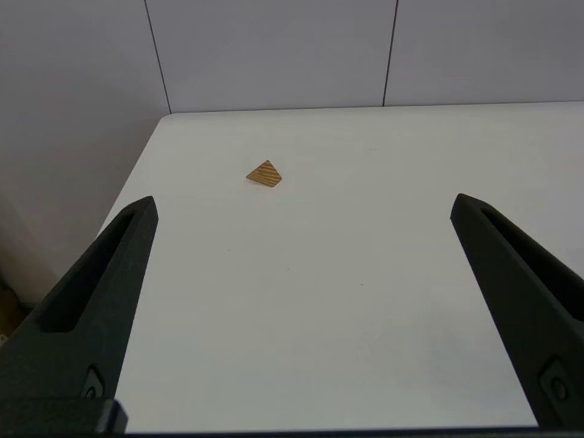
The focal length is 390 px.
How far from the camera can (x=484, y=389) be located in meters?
0.33

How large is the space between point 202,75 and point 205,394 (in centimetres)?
55.5

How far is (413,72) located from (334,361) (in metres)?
0.55

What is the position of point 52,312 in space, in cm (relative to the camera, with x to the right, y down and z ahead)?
(-4.8, 1.9, 7.6)

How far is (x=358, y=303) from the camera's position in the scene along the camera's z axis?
39.6 cm

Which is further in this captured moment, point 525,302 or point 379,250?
point 379,250

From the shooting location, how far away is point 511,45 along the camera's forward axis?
0.67 metres

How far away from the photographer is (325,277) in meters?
0.42

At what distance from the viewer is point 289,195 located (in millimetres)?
534

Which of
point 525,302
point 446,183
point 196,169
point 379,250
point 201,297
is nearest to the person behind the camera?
point 525,302

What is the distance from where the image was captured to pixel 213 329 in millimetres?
374

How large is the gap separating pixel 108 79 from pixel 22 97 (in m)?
0.18

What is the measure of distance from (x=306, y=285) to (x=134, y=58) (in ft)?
1.72

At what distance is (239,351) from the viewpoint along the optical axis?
355 mm

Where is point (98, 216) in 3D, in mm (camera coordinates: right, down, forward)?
(-461, -6, 921)

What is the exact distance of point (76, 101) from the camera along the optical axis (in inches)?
28.75

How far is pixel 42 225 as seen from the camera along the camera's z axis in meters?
0.95

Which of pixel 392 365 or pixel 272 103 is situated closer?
pixel 392 365

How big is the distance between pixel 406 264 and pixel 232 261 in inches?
7.63

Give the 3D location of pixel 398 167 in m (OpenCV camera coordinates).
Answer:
(0.155, -0.075, 0.582)

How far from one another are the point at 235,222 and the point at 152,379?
0.702 ft

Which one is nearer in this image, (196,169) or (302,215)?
(302,215)

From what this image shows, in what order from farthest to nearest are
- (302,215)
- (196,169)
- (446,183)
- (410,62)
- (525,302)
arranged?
(410,62) → (196,169) → (446,183) → (302,215) → (525,302)
